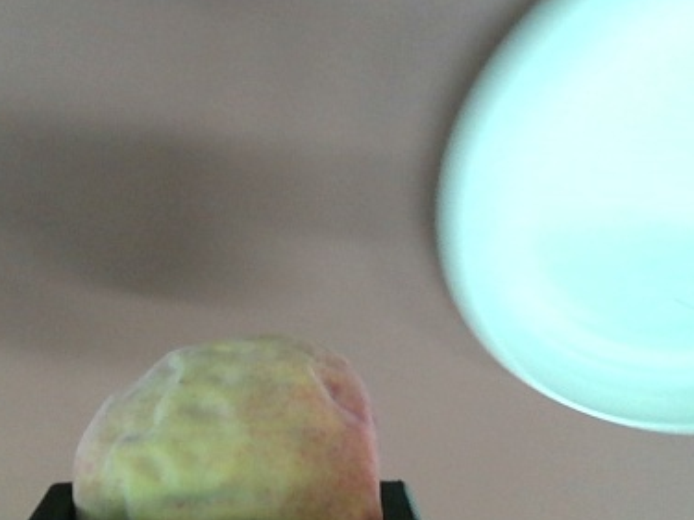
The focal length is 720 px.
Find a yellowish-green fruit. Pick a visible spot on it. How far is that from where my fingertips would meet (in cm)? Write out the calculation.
Where the fingertips would meet: at (229, 513), depth ≈ 16.4 cm
Yellowish-green fruit: at (228, 513), depth ≈ 13.1 cm
Ahead = object depth - fingertip depth = 13.1 - 16.4 = -3.3 cm
Right of the fingertips ≈ 0.2 cm
Down from the fingertips ≈ -1.2 cm
Distance = sqrt(ahead^2 + right^2 + down^2) = sqrt((-3.3)^2 + 0.2^2 + (-1.2)^2) = 3.5 cm
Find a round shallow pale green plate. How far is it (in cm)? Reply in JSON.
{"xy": [652, 195], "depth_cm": 29.2}
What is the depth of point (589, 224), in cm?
30.0
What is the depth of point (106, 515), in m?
0.137
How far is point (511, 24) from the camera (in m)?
0.271
